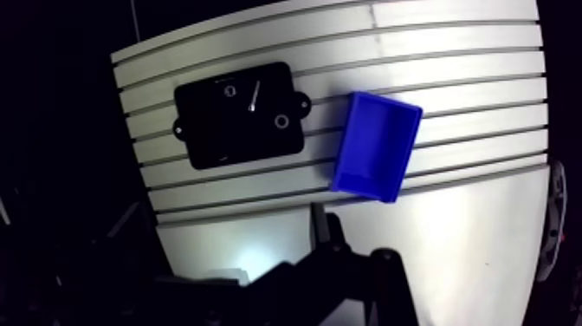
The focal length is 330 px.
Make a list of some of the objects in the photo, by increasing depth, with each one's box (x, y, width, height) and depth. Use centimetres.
1. blue plastic bin: [332, 92, 91, 110], 53.4 cm
2. metal ring: [275, 114, 14, 15], 53.5 cm

